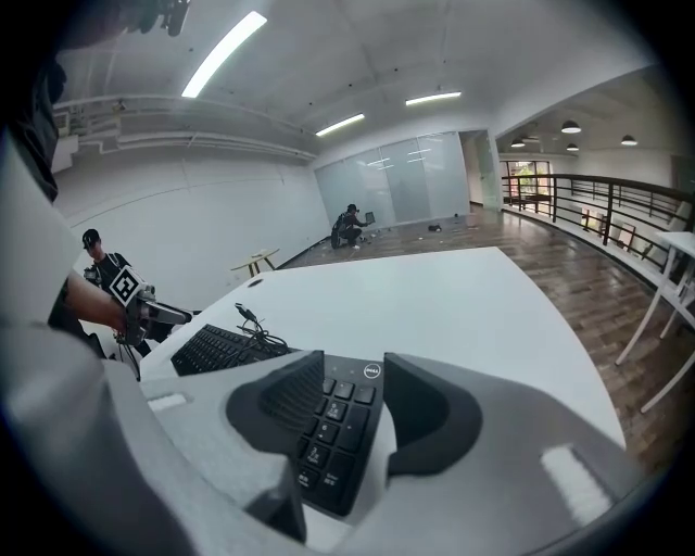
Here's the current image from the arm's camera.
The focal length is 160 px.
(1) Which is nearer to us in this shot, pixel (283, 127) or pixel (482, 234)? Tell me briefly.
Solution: Pixel (482, 234) is in front.
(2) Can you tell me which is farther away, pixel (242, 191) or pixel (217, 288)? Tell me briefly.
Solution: Pixel (242, 191) lies farther out.
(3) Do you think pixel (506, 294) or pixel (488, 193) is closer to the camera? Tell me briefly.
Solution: Pixel (506, 294).
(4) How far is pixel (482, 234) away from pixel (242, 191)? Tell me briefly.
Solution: Roughly 4.43 m in a straight line.
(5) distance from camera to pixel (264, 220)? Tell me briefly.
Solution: Around 3.11 m.
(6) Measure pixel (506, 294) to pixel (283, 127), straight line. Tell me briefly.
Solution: Just about 5.04 m.
